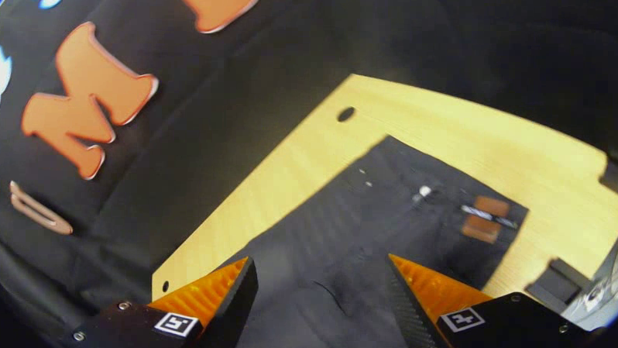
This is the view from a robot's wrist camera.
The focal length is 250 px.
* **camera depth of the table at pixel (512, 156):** 10.3 inches
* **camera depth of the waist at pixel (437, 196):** 11.7 inches
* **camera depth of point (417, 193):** 12.6 inches
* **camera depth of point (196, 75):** 19.7 inches
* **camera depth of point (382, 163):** 16.1 inches
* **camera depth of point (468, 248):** 8.9 inches
